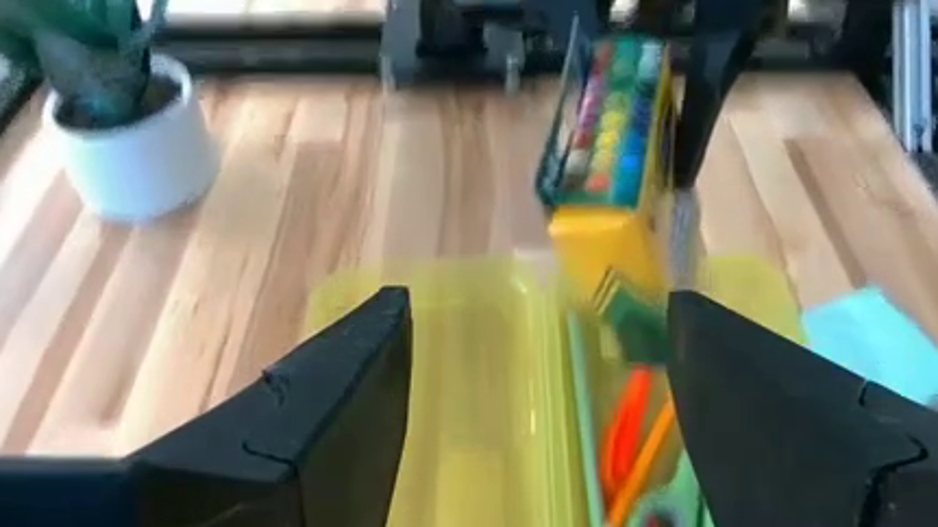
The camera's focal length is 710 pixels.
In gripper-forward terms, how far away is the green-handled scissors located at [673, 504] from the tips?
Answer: 17.7 cm along the approach axis.
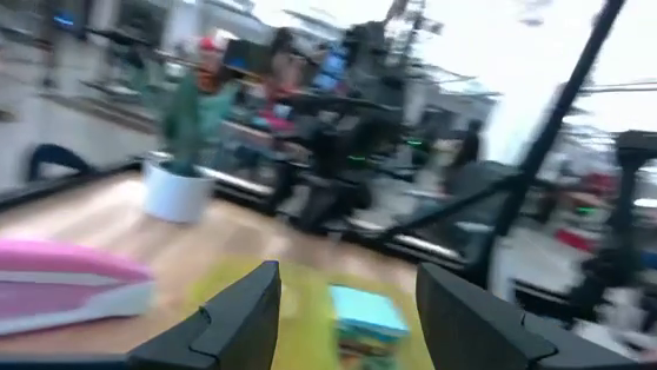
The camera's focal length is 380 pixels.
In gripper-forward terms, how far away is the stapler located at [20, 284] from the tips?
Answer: 15.1 cm along the approach axis.
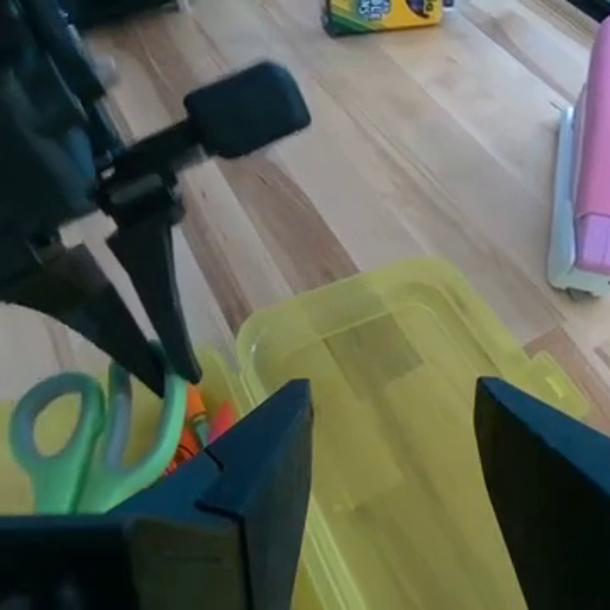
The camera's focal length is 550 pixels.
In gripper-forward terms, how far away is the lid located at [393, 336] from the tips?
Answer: 20.3 cm along the approach axis.
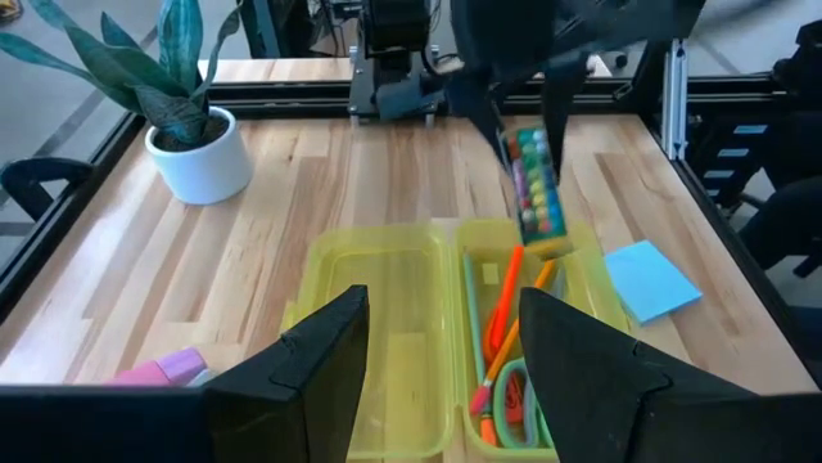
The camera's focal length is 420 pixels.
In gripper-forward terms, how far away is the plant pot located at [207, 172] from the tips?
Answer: 36.1 cm along the approach axis.
